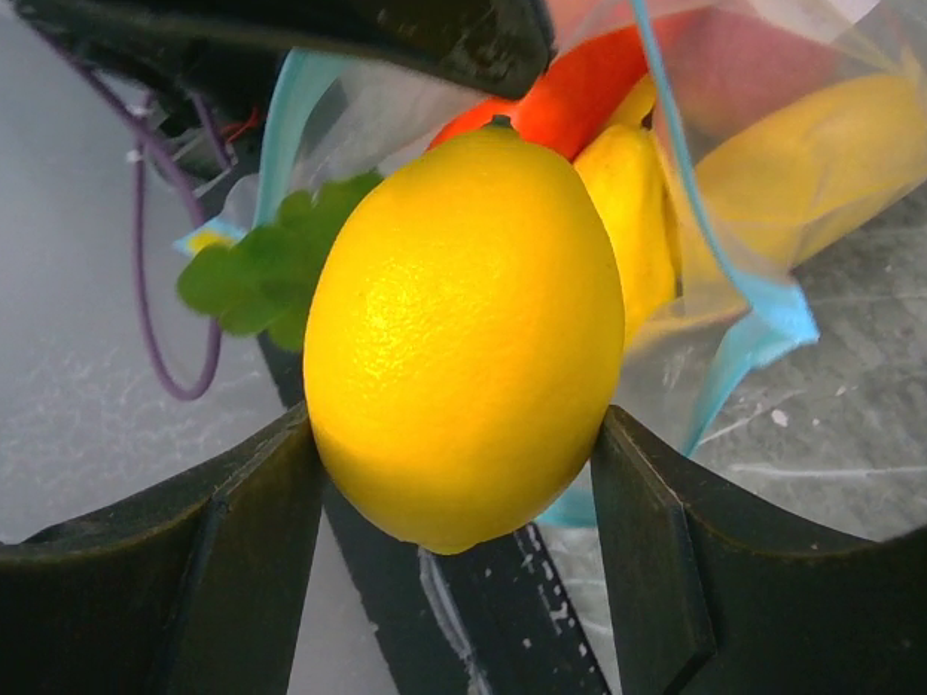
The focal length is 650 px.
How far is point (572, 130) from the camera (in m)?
0.23
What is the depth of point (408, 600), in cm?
36.3
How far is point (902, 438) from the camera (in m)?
0.28
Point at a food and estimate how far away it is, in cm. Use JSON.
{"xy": [462, 356], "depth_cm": 10.8}
